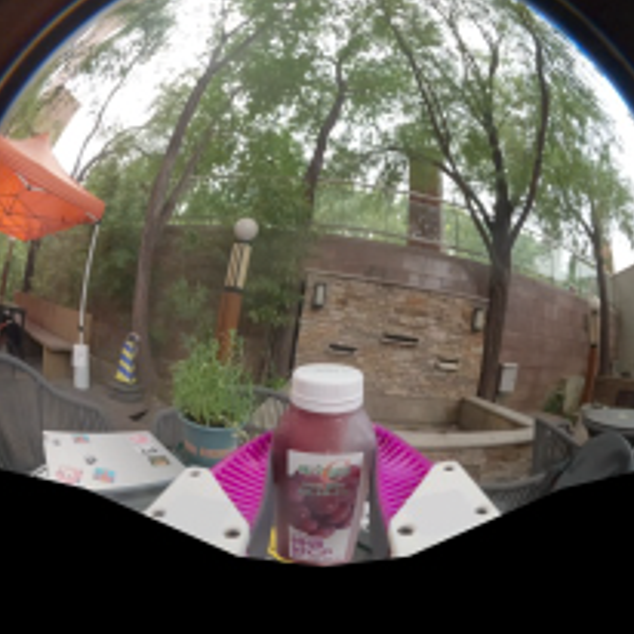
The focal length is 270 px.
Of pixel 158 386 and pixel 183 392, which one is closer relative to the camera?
pixel 183 392

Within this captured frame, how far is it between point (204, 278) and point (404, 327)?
2.447 m

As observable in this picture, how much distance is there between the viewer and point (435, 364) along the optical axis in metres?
3.196

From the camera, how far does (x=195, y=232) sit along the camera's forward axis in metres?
2.836

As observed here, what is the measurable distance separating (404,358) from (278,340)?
5.098 feet

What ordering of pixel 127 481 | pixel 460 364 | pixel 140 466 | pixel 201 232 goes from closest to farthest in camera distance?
1. pixel 127 481
2. pixel 140 466
3. pixel 201 232
4. pixel 460 364

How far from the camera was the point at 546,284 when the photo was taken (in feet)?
10.440

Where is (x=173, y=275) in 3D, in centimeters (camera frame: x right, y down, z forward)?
(-169.4, -49.5, 283.5)

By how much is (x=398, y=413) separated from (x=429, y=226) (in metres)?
2.500

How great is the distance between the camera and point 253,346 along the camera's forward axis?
3025 mm

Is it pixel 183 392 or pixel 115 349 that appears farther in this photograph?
pixel 115 349

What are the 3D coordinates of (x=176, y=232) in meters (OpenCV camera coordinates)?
(-1.701, -1.028, 2.828)

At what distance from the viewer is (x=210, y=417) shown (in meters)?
0.489

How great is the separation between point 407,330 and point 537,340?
238.3cm

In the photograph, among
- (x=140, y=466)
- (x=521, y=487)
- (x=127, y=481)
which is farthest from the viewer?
(x=521, y=487)

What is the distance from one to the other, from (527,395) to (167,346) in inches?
207.45

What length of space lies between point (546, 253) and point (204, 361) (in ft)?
16.357

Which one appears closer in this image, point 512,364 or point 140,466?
point 140,466

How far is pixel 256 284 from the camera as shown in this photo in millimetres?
2865

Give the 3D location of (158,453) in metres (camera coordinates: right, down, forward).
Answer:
(-0.346, 0.293, 0.448)

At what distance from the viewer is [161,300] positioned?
2837 mm

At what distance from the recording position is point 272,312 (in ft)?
9.546

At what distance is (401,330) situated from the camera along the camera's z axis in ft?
10.500
